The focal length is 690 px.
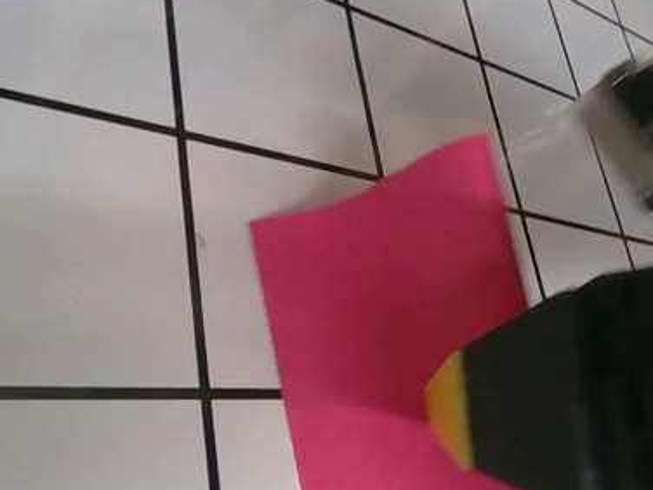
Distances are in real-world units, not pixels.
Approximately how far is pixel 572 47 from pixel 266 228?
1.098ft

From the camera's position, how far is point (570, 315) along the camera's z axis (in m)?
0.171

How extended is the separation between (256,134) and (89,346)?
0.118 meters

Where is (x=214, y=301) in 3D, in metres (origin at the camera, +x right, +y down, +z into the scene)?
(-0.039, 0.020, 0.239)

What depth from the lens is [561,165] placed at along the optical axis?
42.6cm

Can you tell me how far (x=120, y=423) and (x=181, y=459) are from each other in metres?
0.022

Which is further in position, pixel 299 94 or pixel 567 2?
pixel 567 2

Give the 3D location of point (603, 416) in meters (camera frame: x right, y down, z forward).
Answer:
(0.067, 0.042, 0.165)

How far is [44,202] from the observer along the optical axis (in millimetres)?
217

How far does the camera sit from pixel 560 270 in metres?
0.379

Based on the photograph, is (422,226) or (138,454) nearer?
(138,454)

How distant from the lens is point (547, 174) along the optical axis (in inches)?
16.20

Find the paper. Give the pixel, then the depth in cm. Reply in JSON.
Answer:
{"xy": [412, 489], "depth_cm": 22.5}

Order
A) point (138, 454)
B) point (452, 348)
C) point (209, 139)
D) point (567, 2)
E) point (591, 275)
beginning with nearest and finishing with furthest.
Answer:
point (138, 454)
point (452, 348)
point (209, 139)
point (591, 275)
point (567, 2)

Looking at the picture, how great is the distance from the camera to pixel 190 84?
275mm

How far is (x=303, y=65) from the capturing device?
320 millimetres

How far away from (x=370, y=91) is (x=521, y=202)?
0.107m

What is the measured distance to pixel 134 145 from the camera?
0.247 metres
